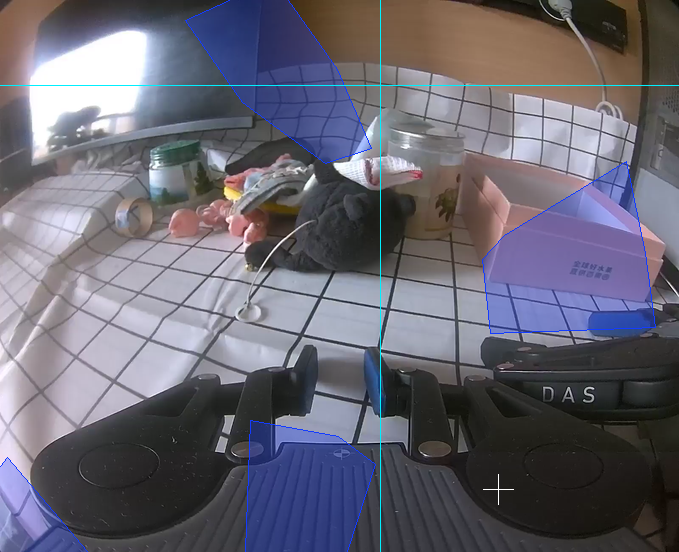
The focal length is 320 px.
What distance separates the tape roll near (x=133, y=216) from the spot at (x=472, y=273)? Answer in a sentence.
It's about 337 mm.
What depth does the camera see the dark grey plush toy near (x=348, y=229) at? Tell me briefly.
Approximately 205 mm.
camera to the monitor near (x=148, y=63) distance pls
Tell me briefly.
340 mm from the camera.
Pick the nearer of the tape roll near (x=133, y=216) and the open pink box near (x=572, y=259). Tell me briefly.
the open pink box
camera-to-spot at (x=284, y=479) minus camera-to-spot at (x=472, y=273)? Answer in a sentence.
Depth difference is -197 mm.
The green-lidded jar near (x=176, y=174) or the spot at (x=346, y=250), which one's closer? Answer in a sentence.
The spot at (x=346, y=250) is closer.
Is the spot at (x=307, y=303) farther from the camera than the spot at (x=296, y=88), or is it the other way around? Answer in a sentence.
That would be the spot at (x=296, y=88).
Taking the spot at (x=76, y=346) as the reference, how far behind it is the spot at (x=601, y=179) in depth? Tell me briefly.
171 mm farther.
